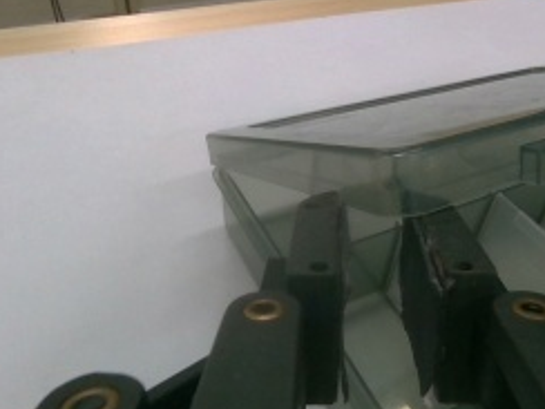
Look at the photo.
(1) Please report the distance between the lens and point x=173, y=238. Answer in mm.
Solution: 224 mm
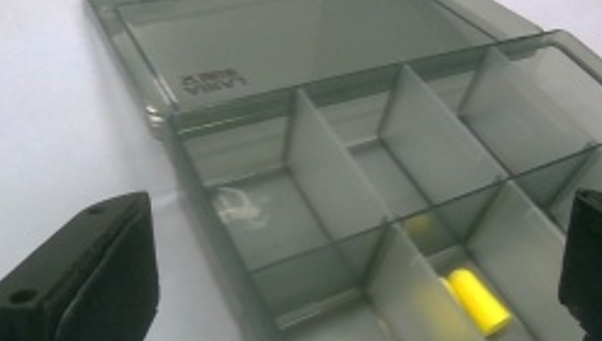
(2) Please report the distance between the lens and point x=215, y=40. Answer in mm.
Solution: 268 mm
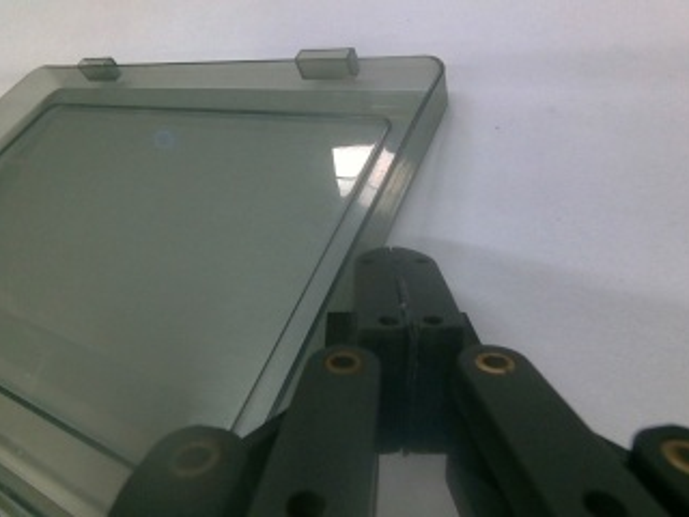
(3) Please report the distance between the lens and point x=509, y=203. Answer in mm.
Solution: 115 mm
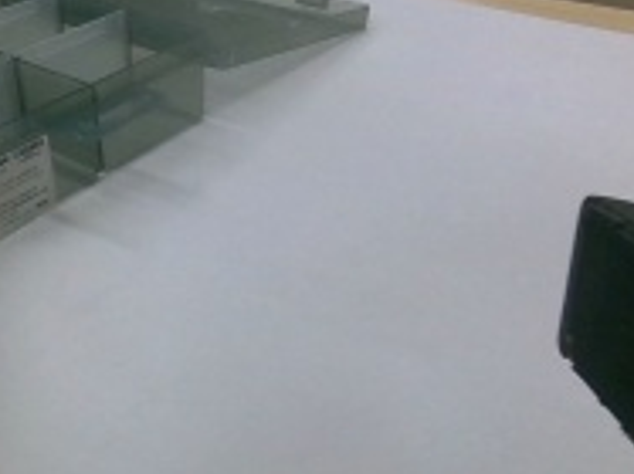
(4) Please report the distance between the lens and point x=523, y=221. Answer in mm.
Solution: 269 mm
